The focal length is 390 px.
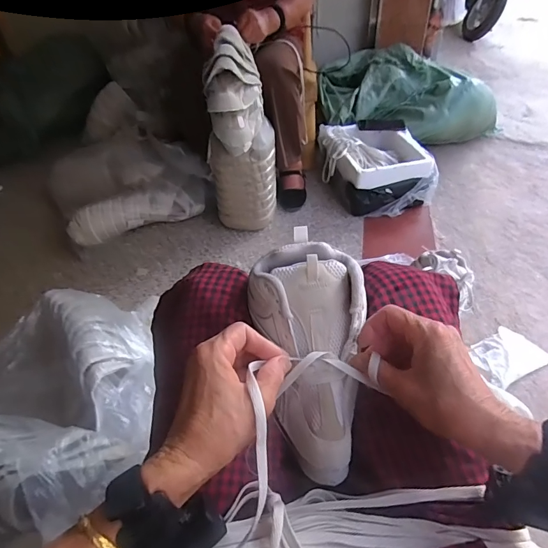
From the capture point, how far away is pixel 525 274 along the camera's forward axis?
1.120m

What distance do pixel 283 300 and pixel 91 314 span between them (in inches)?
23.38

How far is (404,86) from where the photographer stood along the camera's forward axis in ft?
4.880

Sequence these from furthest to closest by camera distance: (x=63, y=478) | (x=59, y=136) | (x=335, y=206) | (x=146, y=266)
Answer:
(x=59, y=136), (x=335, y=206), (x=146, y=266), (x=63, y=478)

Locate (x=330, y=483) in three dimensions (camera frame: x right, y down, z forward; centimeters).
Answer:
(5.3, 19.5, 36.3)

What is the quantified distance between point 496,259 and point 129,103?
152.2 centimetres

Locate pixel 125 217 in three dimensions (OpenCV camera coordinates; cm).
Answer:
(-45.7, -17.3, 119.8)

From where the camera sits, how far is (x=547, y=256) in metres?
1.177

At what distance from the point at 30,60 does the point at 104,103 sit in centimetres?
37.5

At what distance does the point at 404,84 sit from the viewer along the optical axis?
1489 millimetres

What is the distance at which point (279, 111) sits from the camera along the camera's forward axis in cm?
111.2

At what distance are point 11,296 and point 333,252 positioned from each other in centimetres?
108.6

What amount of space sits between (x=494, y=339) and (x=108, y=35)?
5.806 ft

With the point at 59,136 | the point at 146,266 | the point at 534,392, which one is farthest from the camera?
the point at 59,136

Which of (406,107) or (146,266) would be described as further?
(406,107)

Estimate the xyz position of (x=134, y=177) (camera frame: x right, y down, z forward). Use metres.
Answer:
(-0.441, -0.306, 1.224)

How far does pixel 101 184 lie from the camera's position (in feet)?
4.280

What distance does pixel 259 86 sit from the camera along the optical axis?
1.033 m

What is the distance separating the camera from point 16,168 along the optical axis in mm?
1548

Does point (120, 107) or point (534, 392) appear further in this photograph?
point (120, 107)

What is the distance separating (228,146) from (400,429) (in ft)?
2.658

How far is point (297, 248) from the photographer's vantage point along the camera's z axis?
1.307ft

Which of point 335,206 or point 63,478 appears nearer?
point 63,478
